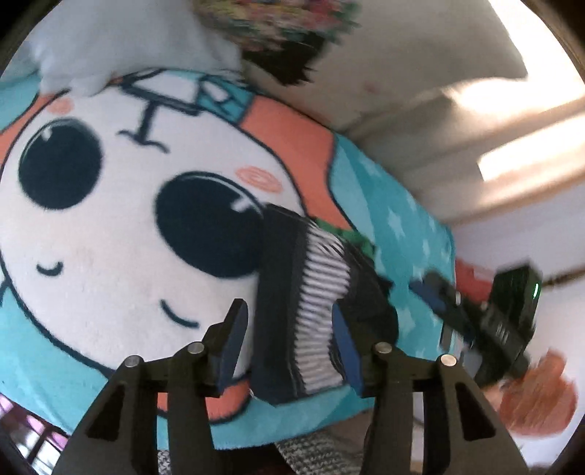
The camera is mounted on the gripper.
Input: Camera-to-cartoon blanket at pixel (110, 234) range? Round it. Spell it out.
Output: thirteen centimetres
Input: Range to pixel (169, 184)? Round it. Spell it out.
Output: sixteen centimetres
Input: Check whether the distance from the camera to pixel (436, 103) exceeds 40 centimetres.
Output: no
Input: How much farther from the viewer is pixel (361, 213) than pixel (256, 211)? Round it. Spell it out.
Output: ten centimetres
